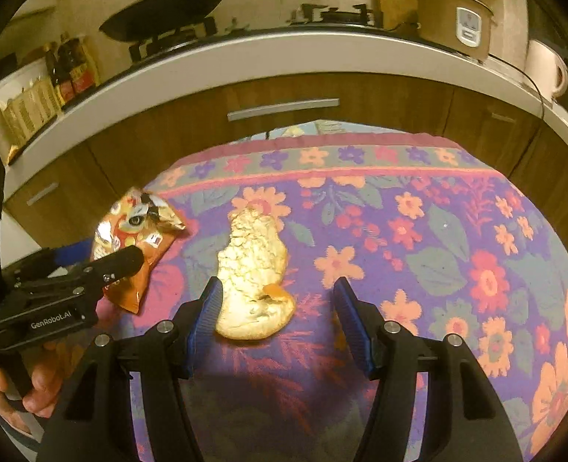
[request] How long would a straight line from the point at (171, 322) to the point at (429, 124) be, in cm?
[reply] 43.3cm
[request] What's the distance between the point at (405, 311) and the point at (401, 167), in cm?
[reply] 13.7cm
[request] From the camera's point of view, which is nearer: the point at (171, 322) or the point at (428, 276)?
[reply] the point at (171, 322)
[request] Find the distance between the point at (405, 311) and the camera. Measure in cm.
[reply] 11.6cm
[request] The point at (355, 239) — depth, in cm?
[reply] 15.2cm
